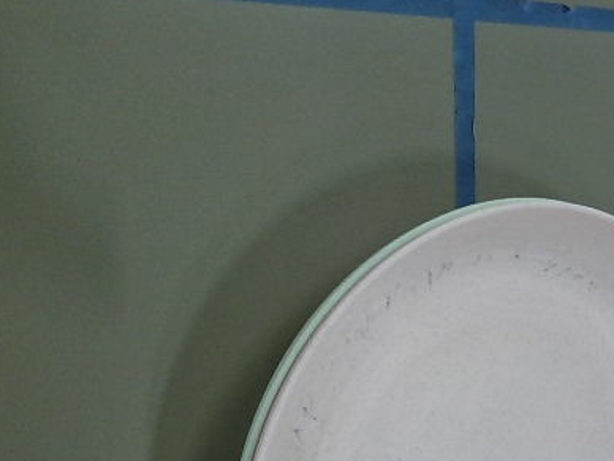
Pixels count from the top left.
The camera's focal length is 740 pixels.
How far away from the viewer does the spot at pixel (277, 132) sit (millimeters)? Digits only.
263

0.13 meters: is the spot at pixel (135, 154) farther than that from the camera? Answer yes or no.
yes

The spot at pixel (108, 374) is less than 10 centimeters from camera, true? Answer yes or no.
no

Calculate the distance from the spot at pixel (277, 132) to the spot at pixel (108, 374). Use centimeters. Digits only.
9.9

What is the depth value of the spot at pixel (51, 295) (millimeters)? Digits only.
239

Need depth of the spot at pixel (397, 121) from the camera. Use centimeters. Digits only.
28.0

